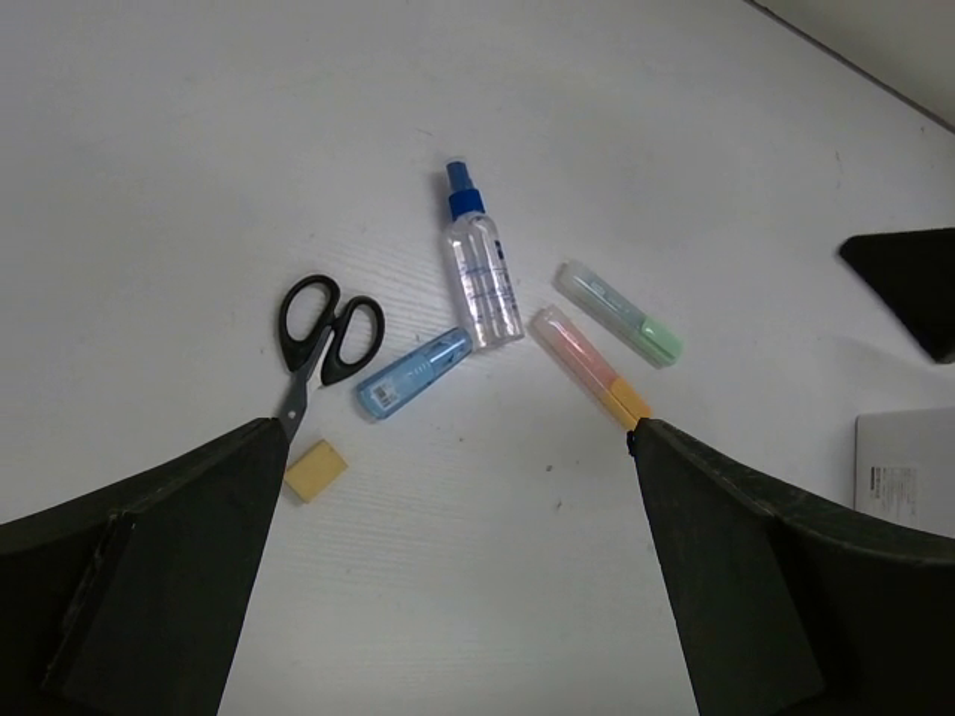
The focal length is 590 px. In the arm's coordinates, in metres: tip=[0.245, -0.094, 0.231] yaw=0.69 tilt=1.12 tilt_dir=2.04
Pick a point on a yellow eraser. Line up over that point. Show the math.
Yellow eraser: at (320, 466)
Going straight down, the gripper lands at: (323, 455)
Error right in the image ≈ -0.001 m
Error up in the image ≈ -0.006 m
Image right, in the arm's axes = (cos(yaw), sin(yaw)) = (cos(0.69), sin(0.69)) = (0.771, 0.637)
Image up, in the arm's axes = (-sin(yaw), cos(yaw)) = (-0.637, 0.771)
Move = error right × image right + error up × image up = -0.001 × (0.771, 0.637) + (-0.006) × (-0.637, 0.771) = (0.003, -0.005) m
Goal = tip + move = (0.245, -0.094) + (0.003, -0.005) = (0.248, -0.099) m
Length of the move = √(0.003² + (-0.005)²) = 0.006 m
Already lined up (within 0.02 m)? 0.006 < 0.02, so yes
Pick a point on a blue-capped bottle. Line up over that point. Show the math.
Blue-capped bottle: at (479, 276)
Going straight down, the gripper lands at: (323, 455)
Error right in the image ≈ 0.094 m
Error up in the image ≈ 0.117 m
Image right, in the arm's axes = (cos(yaw), sin(yaw)) = (cos(0.69), sin(0.69)) = (0.771, 0.637)
Image up, in the arm's axes = (-sin(yaw), cos(yaw)) = (-0.637, 0.771)
Move = error right × image right + error up × image up = 0.094 × (0.771, 0.637) + 0.117 × (-0.637, 0.771) = (-0.002, 0.150) m
Goal = tip + move = (0.245, -0.094) + (-0.002, 0.150) = (0.243, 0.056) m
Length of the move = √((-0.002)² + 0.150²) = 0.150 m
Already lined up (within 0.02 m)? 0.150 ≥ 0.02, so no
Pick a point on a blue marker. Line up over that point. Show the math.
Blue marker: at (393, 387)
Going straight down, the gripper lands at: (323, 455)
Error right in the image ≈ 0.041 m
Error up in the image ≈ 0.043 m
Image right, in the arm's axes = (cos(yaw), sin(yaw)) = (cos(0.69), sin(0.69)) = (0.771, 0.637)
Image up, in the arm's axes = (-sin(yaw), cos(yaw)) = (-0.637, 0.771)
Move = error right × image right + error up × image up = 0.041 × (0.771, 0.637) + 0.043 × (-0.637, 0.771) = (0.004, 0.059) m
Goal = tip + move = (0.245, -0.094) + (0.004, 0.059) = (0.249, -0.035) m
Length of the move = √(0.004² + 0.059²) = 0.059 m
Already lined up (within 0.02 m)? 0.059 ≥ 0.02, so no
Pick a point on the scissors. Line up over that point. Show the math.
Scissors: at (303, 354)
Going straight down, the gripper lands at: (323, 455)
Error right in the image ≈ -0.013 m
Error up in the image ≈ 0.060 m
Image right, in the arm's axes = (cos(yaw), sin(yaw)) = (cos(0.69), sin(0.69)) = (0.771, 0.637)
Image up, in the arm's axes = (-sin(yaw), cos(yaw)) = (-0.637, 0.771)
Move = error right × image right + error up × image up = -0.013 × (0.771, 0.637) + 0.060 × (-0.637, 0.771) = (-0.048, 0.038) m
Goal = tip + move = (0.245, -0.094) + (-0.048, 0.038) = (0.197, -0.056) m
Length of the move = √((-0.048)² + 0.038²) = 0.061 m
Already lined up (within 0.02 m)? 0.061 ≥ 0.02, so no
